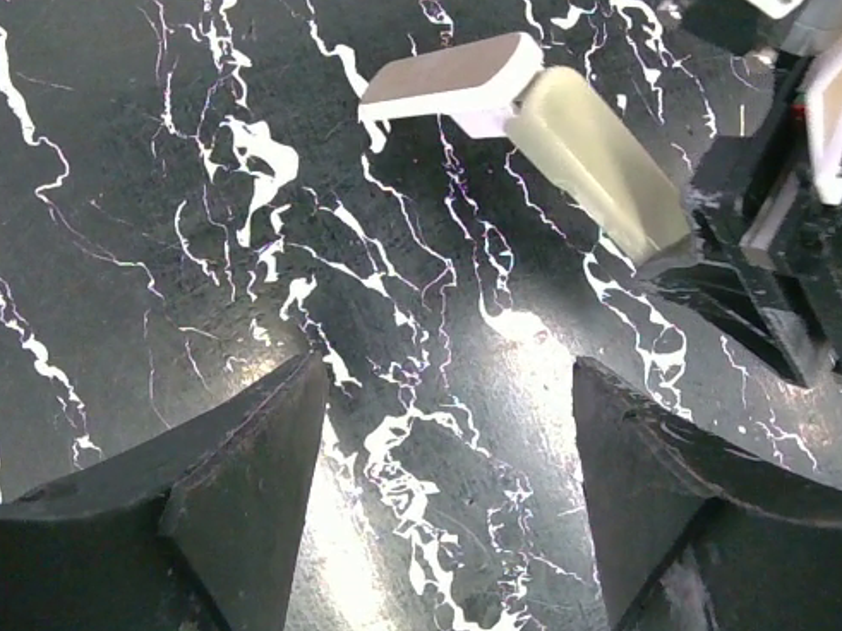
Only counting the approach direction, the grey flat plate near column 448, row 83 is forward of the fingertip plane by 12.8 centimetres.
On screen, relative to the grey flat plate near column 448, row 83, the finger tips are lower.
